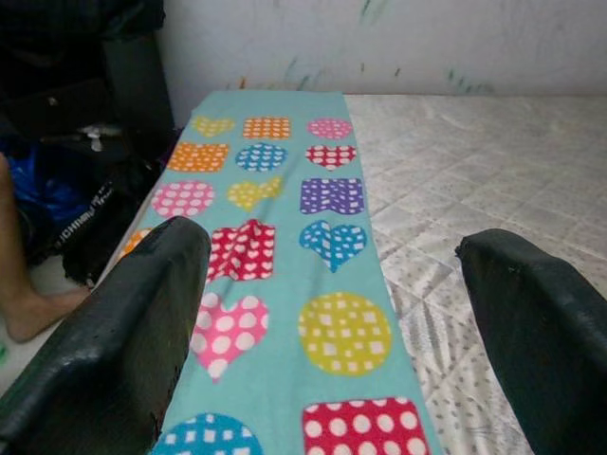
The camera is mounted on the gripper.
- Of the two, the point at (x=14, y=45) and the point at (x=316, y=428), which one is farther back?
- The point at (x=14, y=45)
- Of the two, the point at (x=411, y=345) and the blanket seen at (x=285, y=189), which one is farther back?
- The blanket seen at (x=285, y=189)
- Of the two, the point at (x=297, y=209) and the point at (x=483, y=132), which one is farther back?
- The point at (x=483, y=132)
